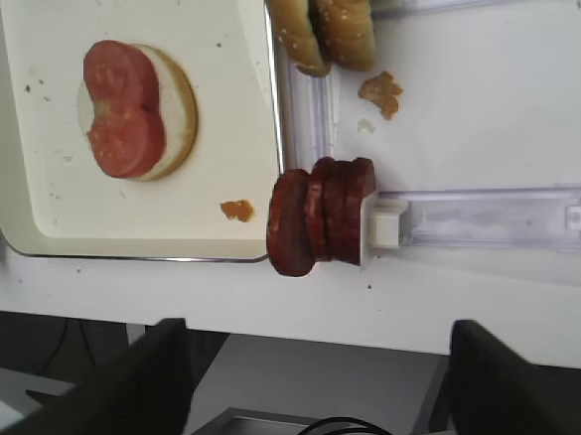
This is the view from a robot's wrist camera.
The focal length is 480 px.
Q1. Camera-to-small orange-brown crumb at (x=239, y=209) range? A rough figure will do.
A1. I'd say 0.34 metres.

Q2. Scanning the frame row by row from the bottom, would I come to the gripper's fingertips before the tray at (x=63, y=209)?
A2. Yes.

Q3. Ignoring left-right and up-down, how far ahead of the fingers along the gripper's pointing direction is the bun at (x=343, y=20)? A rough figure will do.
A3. Looks like 0.14 metres.

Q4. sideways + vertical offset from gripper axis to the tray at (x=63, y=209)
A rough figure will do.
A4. It's 0.21 metres to the left and 0.06 metres down.

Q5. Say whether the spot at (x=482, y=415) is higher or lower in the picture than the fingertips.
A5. The spot at (x=482, y=415) is lower in the picture.

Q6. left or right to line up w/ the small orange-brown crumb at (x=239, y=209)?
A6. For the small orange-brown crumb at (x=239, y=209), it's left.

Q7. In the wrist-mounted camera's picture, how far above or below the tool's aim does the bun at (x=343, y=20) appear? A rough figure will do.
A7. Around 0.08 metres up, I think.

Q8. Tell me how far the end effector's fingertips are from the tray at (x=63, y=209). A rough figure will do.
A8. About 0.35 metres from the tray at (x=63, y=209).

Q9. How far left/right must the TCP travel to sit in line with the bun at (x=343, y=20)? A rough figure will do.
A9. Something like 0.01 metres to the right.

